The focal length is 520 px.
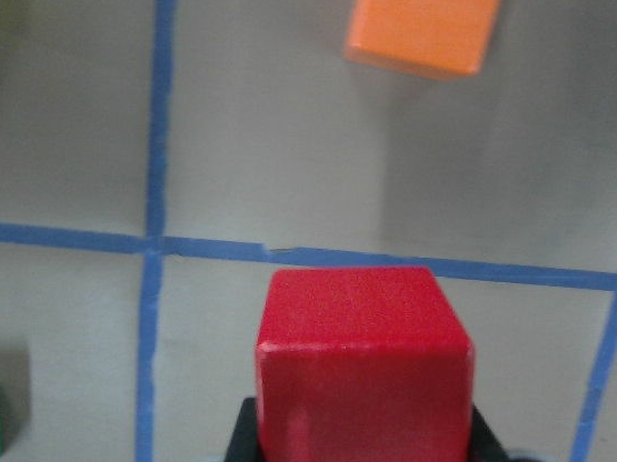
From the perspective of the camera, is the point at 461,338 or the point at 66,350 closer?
the point at 461,338

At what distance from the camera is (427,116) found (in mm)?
247

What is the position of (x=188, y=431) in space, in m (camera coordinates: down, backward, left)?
(0.111, -0.286, 0.066)

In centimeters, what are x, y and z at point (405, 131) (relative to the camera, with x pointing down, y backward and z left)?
(-4.8, -24.9, -4.7)

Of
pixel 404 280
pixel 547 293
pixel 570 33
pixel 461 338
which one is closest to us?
pixel 461 338

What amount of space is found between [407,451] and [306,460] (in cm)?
2.4

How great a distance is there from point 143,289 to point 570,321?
225 mm

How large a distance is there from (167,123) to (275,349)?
0.16 meters

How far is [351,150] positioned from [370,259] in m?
0.06

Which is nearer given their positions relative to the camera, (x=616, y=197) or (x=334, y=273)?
(x=334, y=273)

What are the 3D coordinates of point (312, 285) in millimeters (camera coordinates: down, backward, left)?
(16, -146, -1)

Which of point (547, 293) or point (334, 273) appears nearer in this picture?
point (334, 273)

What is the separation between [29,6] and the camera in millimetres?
235

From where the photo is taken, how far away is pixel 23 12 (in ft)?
0.77

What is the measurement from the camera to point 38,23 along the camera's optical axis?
0.24 meters

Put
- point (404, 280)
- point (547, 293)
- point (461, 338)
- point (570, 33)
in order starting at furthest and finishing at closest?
point (547, 293) > point (570, 33) > point (404, 280) > point (461, 338)

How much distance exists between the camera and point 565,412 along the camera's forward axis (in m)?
0.29

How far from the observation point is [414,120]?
24.7 cm

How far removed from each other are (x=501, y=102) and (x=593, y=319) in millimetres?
127

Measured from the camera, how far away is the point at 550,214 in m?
0.26

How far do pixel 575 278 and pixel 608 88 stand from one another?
96mm

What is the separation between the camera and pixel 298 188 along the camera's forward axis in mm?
255

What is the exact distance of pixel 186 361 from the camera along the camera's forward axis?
0.28 meters
